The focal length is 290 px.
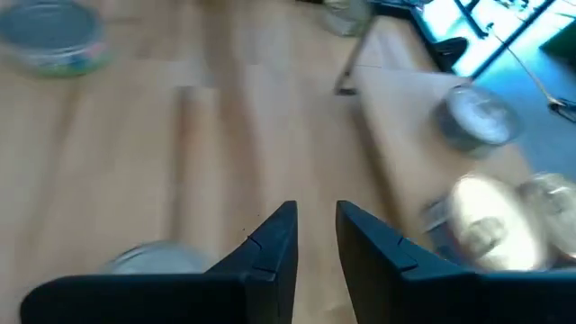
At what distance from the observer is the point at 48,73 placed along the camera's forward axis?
284mm

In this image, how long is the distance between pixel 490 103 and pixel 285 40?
27.6 cm

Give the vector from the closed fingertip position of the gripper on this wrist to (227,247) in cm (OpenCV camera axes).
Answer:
(-6.6, 5.5, 14.0)

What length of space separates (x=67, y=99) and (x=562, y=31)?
354.2 centimetres

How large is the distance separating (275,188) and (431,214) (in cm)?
14.3

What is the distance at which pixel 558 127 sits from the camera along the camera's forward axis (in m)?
2.106

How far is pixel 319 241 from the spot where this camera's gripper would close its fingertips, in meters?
0.175

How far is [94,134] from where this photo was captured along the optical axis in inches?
10.61

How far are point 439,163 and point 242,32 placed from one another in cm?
30.4

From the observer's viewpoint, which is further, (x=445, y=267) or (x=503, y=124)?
(x=503, y=124)

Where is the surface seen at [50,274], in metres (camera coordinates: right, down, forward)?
(-0.172, 0.080, 0.206)

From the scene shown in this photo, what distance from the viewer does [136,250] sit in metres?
0.201

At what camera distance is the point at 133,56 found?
1.088 feet

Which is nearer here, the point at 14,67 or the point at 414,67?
the point at 14,67

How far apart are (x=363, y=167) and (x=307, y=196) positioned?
82 millimetres

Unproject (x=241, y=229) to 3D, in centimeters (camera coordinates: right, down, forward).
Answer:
(-4.5, 6.0, 26.1)

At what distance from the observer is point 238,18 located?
0.420m

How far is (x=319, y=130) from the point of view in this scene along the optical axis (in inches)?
13.69

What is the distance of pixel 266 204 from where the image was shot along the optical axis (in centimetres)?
28.0

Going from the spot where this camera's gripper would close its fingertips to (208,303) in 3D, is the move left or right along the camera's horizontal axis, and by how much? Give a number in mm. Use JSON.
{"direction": "left", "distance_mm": 21}

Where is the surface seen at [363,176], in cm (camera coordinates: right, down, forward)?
(7.9, 1.6, 32.8)

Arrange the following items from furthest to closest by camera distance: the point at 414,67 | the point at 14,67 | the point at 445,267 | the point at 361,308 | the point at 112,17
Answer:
the point at 414,67, the point at 112,17, the point at 14,67, the point at 361,308, the point at 445,267

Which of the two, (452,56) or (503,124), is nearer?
(503,124)

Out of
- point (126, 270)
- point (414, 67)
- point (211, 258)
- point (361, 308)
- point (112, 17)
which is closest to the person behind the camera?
point (361, 308)

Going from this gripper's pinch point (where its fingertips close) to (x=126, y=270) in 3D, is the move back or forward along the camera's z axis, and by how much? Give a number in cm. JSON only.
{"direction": "forward", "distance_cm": 8.4}

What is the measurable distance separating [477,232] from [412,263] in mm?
195

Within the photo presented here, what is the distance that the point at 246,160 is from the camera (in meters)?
0.299
